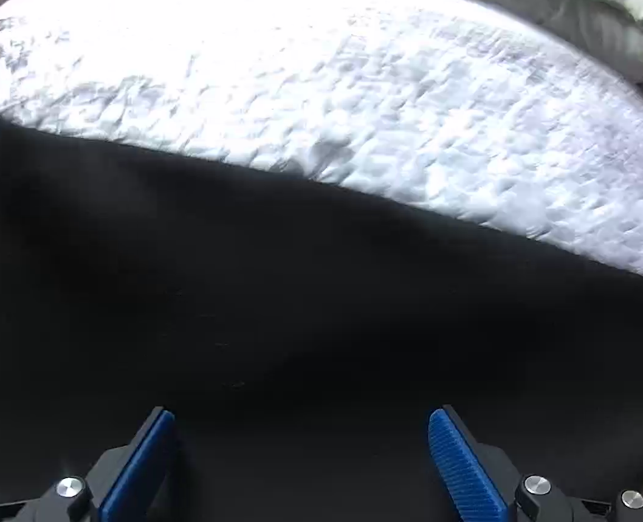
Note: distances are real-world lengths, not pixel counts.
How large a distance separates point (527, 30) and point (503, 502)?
89.0 centimetres

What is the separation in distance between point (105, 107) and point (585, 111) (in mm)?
558

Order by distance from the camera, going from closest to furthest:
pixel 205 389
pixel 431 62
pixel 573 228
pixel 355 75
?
1. pixel 205 389
2. pixel 573 228
3. pixel 355 75
4. pixel 431 62

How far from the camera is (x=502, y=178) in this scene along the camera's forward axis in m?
0.249

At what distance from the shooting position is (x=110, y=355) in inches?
4.86

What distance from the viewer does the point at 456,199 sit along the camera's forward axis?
0.225 metres

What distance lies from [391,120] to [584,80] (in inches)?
20.72

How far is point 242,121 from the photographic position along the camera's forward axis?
0.238 meters

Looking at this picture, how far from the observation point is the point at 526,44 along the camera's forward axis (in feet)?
1.726

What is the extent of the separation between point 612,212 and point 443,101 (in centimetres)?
18.5

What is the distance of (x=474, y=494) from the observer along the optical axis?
0.074 meters

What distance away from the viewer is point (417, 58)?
34.6 cm

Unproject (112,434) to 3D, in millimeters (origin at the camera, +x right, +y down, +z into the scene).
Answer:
(-76, 61, 108)

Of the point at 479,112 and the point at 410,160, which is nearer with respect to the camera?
the point at 410,160

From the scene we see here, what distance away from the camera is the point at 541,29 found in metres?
0.645

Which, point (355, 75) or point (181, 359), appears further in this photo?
point (355, 75)

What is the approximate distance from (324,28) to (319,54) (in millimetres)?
96

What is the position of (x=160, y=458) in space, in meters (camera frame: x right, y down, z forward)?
(-0.049, 0.059, 0.093)

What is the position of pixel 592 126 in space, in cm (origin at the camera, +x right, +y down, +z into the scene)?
(35.0, -18.7, 36.8)

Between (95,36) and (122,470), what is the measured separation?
0.456m

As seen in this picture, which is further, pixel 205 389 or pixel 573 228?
pixel 573 228

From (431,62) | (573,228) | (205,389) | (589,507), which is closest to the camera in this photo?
(589,507)

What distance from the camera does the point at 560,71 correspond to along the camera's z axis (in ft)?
1.561
